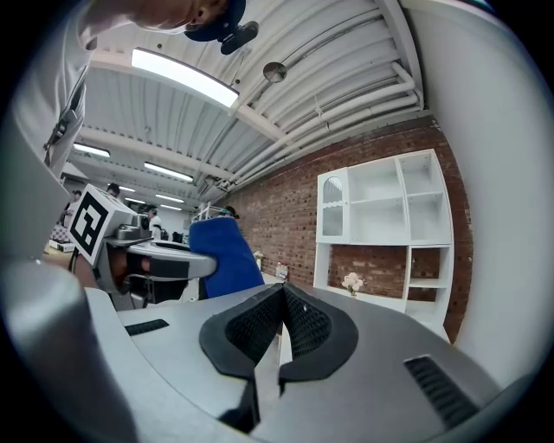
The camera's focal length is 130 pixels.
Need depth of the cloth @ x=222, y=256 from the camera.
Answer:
151 mm
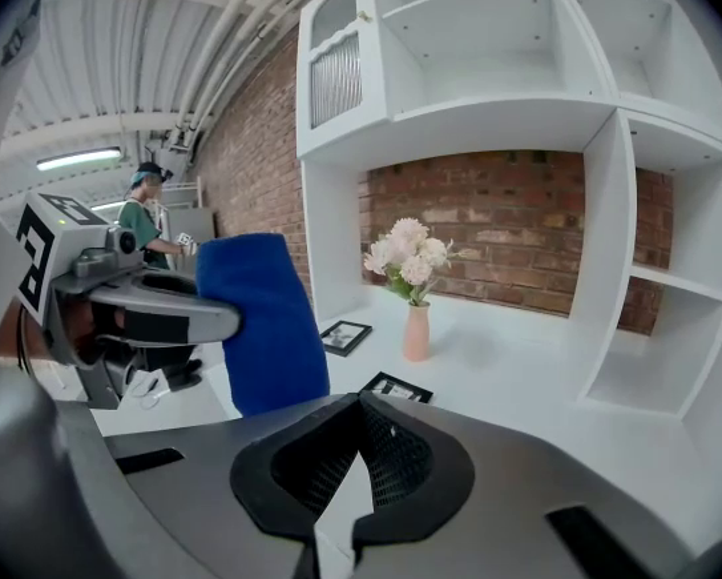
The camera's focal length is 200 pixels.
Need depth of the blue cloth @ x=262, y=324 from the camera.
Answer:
133 mm
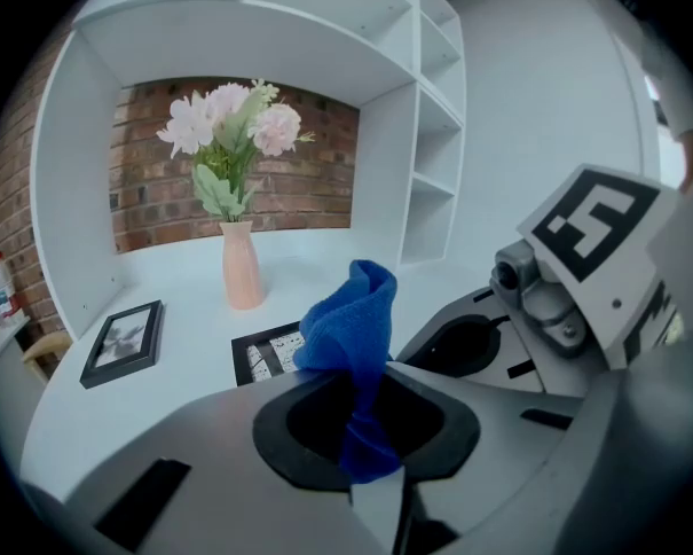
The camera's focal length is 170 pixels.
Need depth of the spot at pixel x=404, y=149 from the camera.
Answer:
348 mm
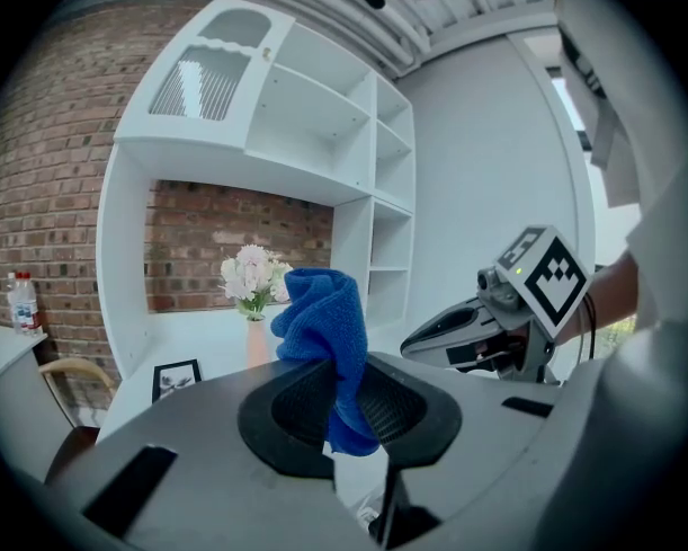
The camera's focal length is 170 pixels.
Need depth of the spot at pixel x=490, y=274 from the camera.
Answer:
145 mm
